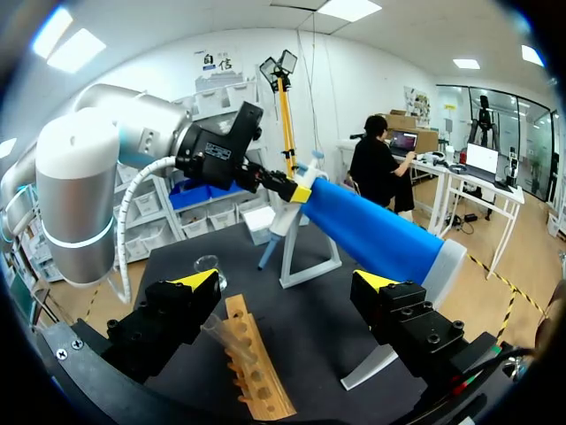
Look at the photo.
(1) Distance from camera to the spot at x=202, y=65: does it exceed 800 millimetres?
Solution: yes
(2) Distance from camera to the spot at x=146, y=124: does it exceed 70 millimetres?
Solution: yes
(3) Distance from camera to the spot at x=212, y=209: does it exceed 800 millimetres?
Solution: yes
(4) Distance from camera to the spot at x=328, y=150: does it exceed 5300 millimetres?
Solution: no
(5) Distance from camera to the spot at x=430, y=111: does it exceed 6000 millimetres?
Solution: no
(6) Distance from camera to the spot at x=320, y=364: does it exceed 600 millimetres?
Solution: no
